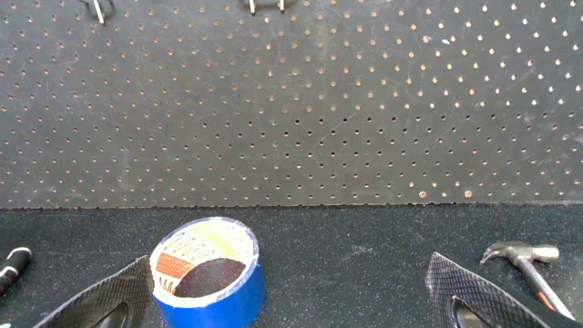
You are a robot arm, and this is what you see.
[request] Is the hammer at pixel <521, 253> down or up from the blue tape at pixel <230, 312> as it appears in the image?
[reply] up
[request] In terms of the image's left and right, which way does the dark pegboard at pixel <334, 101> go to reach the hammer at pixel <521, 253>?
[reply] right
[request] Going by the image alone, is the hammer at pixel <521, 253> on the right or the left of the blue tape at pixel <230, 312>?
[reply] right
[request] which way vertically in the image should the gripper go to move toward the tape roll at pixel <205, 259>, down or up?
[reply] down
